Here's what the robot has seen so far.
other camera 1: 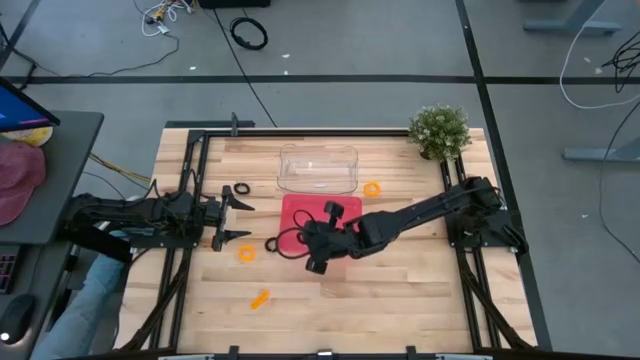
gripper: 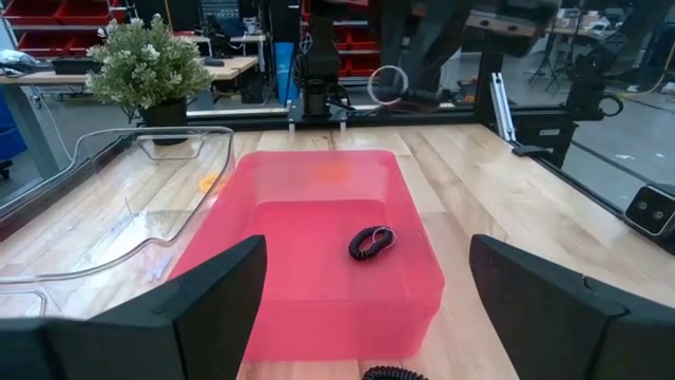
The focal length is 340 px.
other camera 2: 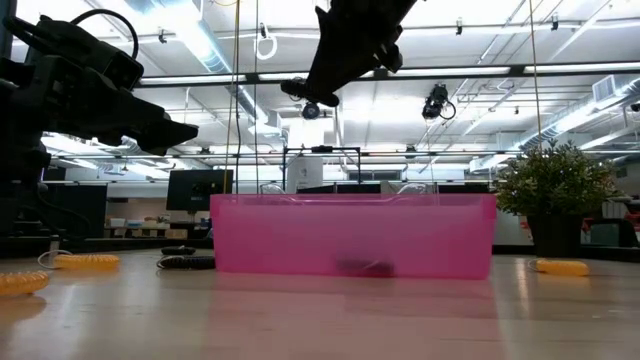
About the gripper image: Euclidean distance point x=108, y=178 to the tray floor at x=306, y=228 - 36.7 centimeters
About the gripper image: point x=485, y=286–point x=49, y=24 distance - 470.9 centimeters
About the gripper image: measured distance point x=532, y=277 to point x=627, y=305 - 1.8 centimeters
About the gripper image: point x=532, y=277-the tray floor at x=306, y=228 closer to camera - point x=532, y=277
